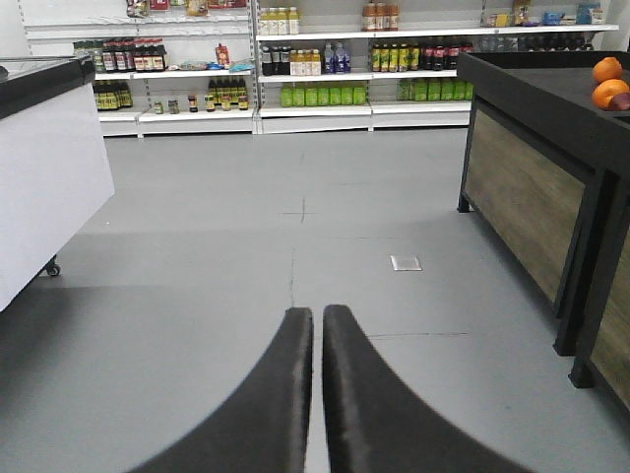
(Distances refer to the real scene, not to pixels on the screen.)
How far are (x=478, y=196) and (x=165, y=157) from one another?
87.06 inches

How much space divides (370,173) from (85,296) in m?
1.774

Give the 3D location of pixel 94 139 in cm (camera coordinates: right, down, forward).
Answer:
(-78.2, -29.1, 176.6)

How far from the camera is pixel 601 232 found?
1261 millimetres

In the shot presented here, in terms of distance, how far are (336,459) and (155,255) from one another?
218.2 centimetres

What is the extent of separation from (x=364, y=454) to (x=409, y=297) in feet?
5.889

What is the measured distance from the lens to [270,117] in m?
3.914

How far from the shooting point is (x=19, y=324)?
1730 mm

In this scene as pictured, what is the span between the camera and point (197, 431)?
0.221 feet

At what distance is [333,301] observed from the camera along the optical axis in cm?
179.5

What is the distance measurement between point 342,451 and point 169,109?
4.170 metres

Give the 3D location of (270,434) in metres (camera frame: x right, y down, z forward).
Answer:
(-0.006, 0.029, 0.067)

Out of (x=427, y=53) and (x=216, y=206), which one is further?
(x=427, y=53)

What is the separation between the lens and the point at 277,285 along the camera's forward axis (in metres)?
1.903

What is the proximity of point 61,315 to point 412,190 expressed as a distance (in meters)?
1.838

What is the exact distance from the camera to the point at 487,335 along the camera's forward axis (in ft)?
5.211

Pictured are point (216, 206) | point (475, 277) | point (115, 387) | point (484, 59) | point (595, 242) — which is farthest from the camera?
point (216, 206)

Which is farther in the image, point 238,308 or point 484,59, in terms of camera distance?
point 484,59

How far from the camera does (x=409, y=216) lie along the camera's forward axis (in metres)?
2.442

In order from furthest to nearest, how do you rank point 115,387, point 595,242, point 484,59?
point 484,59, point 115,387, point 595,242

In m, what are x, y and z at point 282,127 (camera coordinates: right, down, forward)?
(-0.245, -0.752, 3.946)

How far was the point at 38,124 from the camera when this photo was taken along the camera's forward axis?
4.630ft

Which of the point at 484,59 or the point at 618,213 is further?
the point at 484,59
